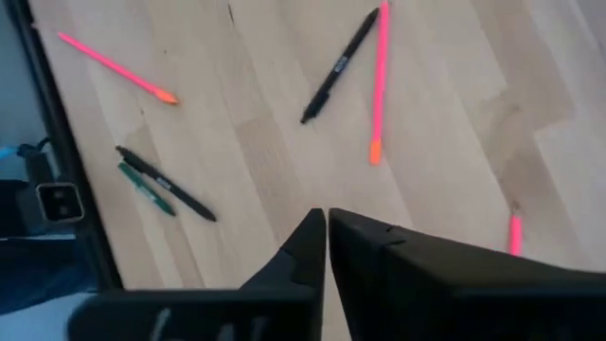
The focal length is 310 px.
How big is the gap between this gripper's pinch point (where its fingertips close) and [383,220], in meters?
0.225

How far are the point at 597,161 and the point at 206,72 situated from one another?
1.366 feet

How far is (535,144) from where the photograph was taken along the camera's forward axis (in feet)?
0.991

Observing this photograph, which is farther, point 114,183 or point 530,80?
point 114,183

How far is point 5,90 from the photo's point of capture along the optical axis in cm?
36.9

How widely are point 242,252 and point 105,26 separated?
319 mm

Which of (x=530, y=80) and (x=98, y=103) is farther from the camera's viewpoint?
(x=98, y=103)

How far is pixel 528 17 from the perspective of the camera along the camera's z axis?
30.7 cm

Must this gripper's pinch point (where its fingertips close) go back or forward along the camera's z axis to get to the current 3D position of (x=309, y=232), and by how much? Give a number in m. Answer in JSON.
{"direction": "back", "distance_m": 0.029}

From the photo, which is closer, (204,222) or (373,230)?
(373,230)

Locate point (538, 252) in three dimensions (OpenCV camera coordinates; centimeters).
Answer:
(23.4, 8.4, 29.9)

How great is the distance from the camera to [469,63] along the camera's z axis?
1.027 ft

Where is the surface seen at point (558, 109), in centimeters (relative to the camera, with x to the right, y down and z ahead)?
(25.5, -5.8, 30.1)

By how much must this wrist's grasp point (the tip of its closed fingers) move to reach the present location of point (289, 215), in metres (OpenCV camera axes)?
(-0.026, 0.033, 0.222)

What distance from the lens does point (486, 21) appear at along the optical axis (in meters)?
0.312

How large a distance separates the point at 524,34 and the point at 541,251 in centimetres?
22.0

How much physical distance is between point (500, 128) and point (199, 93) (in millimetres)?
327

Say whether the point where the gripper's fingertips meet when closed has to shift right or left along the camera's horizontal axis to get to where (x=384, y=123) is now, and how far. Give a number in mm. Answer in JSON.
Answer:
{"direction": "right", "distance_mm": 75}

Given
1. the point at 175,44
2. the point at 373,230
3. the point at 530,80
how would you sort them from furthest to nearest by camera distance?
the point at 175,44
the point at 530,80
the point at 373,230

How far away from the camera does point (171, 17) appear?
0.356 metres

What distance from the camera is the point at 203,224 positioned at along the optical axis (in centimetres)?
34.3

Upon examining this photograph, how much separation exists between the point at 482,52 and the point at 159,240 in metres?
0.408

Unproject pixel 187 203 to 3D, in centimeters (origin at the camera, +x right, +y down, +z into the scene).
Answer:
(-12.9, 4.0, 33.9)

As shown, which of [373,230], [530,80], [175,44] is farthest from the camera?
[175,44]

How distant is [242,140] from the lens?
340mm

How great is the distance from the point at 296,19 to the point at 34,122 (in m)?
0.342

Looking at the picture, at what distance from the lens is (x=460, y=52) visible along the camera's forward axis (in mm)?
314
